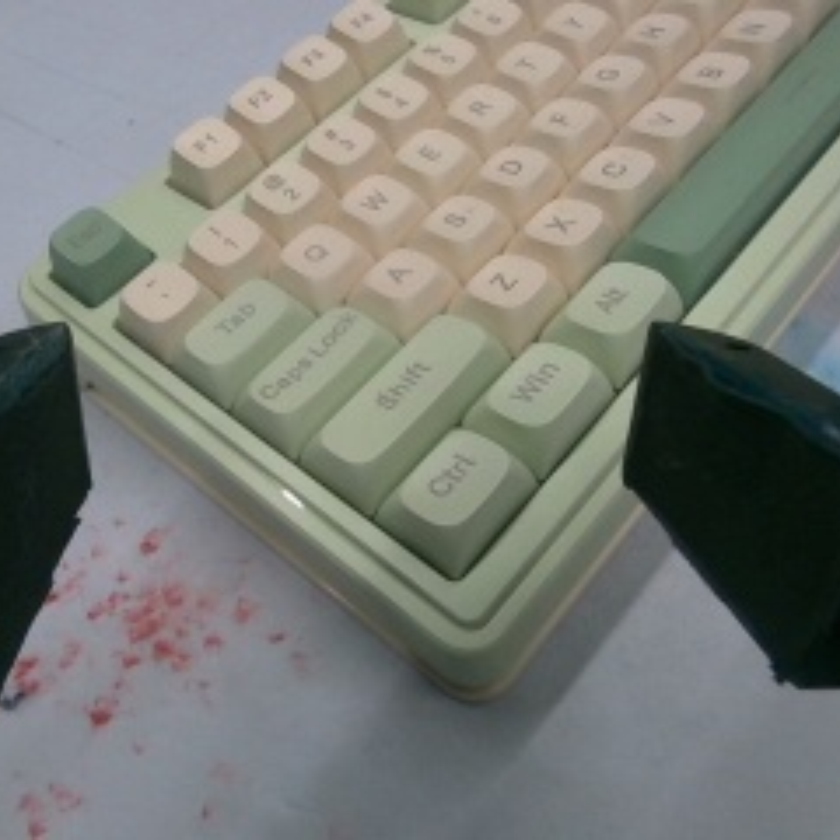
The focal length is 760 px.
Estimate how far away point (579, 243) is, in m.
0.147
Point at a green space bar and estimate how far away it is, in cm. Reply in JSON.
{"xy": [687, 239], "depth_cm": 14.4}
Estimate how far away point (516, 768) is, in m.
0.124
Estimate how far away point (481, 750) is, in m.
0.127
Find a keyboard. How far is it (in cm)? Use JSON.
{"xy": [505, 180], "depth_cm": 16.1}
